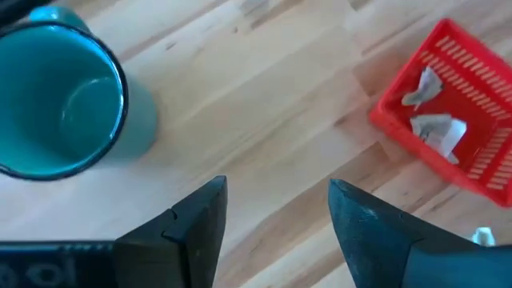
- How far apart are the jaw tips and the teal cup at 64,105?
- 25.4 cm
